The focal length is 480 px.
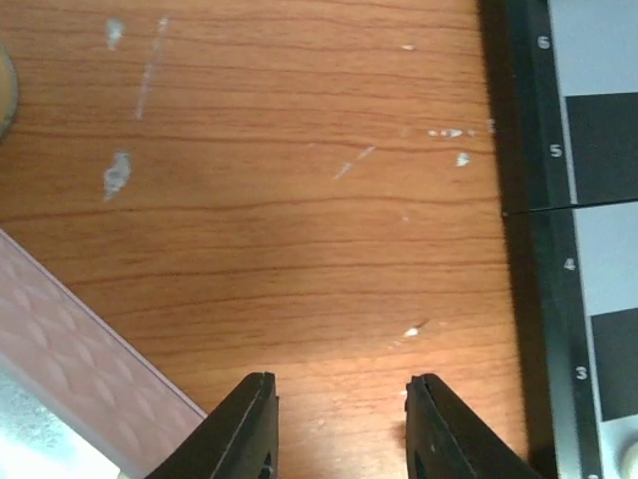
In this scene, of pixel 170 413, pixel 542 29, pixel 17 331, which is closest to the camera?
pixel 17 331

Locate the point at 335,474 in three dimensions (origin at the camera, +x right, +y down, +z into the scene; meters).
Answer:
(0.005, 0.068, 0.140)

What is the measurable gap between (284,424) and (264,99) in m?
0.09

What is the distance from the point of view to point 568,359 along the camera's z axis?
13.6 cm

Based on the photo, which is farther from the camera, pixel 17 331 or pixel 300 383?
pixel 300 383

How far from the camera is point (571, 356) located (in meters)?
0.14

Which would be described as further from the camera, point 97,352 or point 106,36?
point 106,36

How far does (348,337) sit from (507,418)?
0.06 metres

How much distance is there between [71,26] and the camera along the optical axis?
128mm

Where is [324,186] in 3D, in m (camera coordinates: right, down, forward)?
(0.002, -0.016, 0.140)

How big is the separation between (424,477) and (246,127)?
0.10 meters

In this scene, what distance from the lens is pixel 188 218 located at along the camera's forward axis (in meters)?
0.13

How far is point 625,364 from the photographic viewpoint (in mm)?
138

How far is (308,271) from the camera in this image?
0.14 meters

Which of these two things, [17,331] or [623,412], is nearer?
[17,331]

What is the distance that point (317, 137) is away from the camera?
5.49 inches

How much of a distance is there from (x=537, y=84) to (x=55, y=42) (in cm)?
13.4

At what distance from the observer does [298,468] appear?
0.14m

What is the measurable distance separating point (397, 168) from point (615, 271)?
7.2 centimetres

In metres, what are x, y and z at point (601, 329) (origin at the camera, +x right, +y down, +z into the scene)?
(0.083, 0.026, 0.137)

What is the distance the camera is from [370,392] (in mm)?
142

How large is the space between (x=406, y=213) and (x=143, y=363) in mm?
85

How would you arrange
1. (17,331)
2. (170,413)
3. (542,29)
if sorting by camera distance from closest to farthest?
(17,331), (170,413), (542,29)
